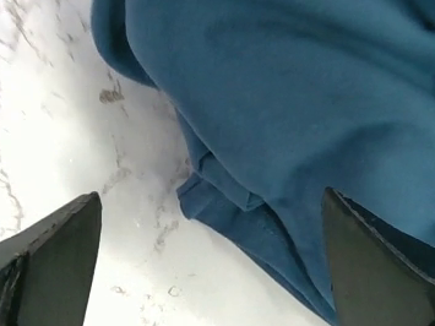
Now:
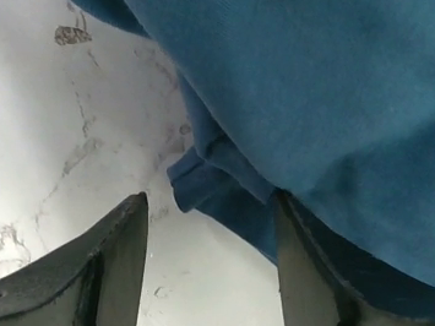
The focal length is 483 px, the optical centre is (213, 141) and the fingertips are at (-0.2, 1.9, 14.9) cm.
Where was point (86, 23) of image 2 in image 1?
[120, 88]
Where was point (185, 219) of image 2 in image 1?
[190, 229]
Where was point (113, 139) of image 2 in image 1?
[138, 168]
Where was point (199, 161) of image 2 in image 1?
[197, 179]
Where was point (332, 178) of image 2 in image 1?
[290, 186]
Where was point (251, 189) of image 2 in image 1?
[234, 196]
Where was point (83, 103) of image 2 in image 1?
[117, 143]
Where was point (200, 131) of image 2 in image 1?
[193, 151]
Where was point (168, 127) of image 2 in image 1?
[177, 160]
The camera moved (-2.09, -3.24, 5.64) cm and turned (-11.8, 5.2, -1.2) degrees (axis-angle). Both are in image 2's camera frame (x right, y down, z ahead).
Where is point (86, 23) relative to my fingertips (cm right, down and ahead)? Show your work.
In image 1: (120, 88)
Lens distortion: small
Without the rotation = (120, 88) rotated by (11.8, -5.2, 1.2) degrees = (70, -22)
Disparity in y = -22 − 23 = -45 px
Pixels from centre = -22 − 141 = -163 px
Depth = (focal length × move down − pixels from centre × move ahead) / disparity = (483 × (-3.24) − (-163) × 5.64) / (-45) = (-1564.92 − (-919.32)) / (-45) = -645.6 / (-45) = 14.3 cm
Right of the camera = (x − centre x) × depth / focal length = (86 − 213) × 14.3 / 483 = -3.8 cm
Down from the camera = (y − centre y) × depth / focal length = (23 − 141) × 14.3 / 483 = -3.5 cm
Offset = (right, down, depth) − fingertips = (-3.8, -3.5, 14.3) − (-0.2, 1.9, 14.9) = (-3.6, -5.4, -0.6) cm
Would the fingertips close on that exact spot? no
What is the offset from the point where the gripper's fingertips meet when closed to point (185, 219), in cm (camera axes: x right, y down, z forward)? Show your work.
In image 1: (190, 229)
Lens distortion: small
Without the rotation = (190, 229) rotated by (11.8, -5.2, 1.2) degrees = (146, 128)
Disparity in y = 128 − 219 = -91 px
Pixels from centre = 128 − 141 = -13 px
Depth = (focal length × move down − pixels from centre × move ahead) / disparity = (483 × (-3.24) − (-13) × 5.64) / (-91) = (-1564.92 − (-73.32)) / (-91) = -1491.6 / (-91) = 16.4 cm
Right of the camera = (x − centre x) × depth / focal length = (185 − 213) × 16.4 / 483 = -1.0 cm
Down from the camera = (y − centre y) × depth / focal length = (219 − 141) × 16.4 / 483 = 2.6 cm
Offset = (right, down, depth) − fingertips = (-1.0, 2.6, 16.4) − (-0.2, 1.9, 14.9) = (-0.8, 0.7, 1.5) cm
Would the fingertips close on that exact spot? maybe
